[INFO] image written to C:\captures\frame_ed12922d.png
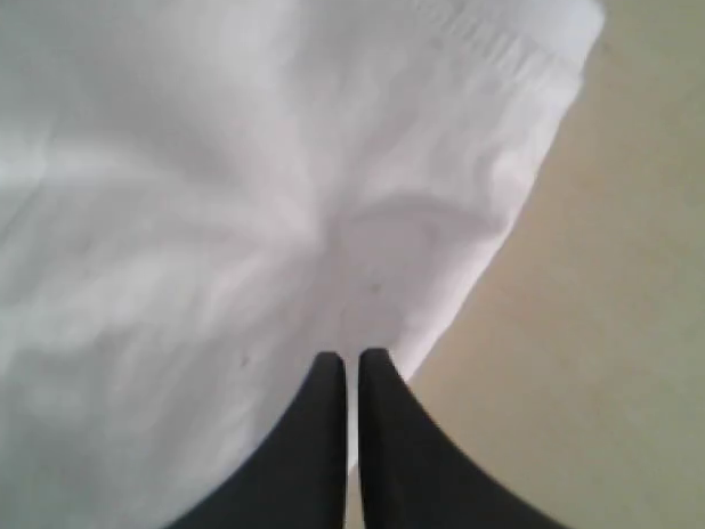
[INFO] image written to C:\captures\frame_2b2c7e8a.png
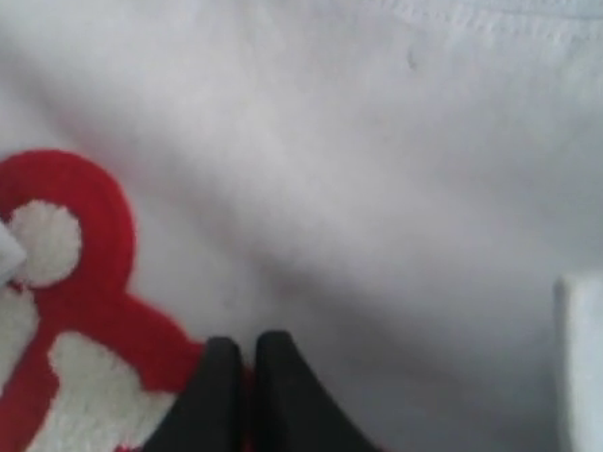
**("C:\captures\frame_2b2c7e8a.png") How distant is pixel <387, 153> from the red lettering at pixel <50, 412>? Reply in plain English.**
Measured point to point, the red lettering at pixel <50, 412> and pixel <387, 153> are 80 mm apart.

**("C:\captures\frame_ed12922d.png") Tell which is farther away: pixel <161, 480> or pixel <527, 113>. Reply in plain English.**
Out of pixel <161, 480> and pixel <527, 113>, the one further from the camera is pixel <161, 480>.

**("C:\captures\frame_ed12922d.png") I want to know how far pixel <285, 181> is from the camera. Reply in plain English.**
In camera coordinates, pixel <285, 181> has a depth of 171 mm.

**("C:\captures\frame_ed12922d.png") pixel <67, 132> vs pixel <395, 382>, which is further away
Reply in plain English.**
Between pixel <67, 132> and pixel <395, 382>, the more distant from the lens is pixel <67, 132>.

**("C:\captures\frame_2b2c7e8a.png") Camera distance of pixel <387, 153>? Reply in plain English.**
Relative to the camera, pixel <387, 153> sits at a depth of 122 mm.

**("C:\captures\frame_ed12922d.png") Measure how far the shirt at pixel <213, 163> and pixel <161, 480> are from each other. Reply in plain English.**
The shirt at pixel <213, 163> and pixel <161, 480> sit about 103 mm from each other.

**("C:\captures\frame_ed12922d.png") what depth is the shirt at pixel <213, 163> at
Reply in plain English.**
The estimated depth of the shirt at pixel <213, 163> from the camera is 175 mm.

